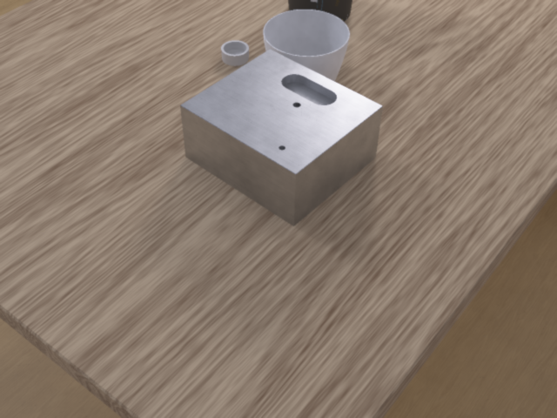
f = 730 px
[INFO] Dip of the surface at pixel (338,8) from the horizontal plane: 86°
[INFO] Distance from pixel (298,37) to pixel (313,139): 274 mm
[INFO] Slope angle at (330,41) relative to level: 78°
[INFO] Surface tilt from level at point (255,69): 0°
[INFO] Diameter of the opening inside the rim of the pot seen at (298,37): 108 mm
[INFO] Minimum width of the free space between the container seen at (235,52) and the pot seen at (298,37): 38 mm
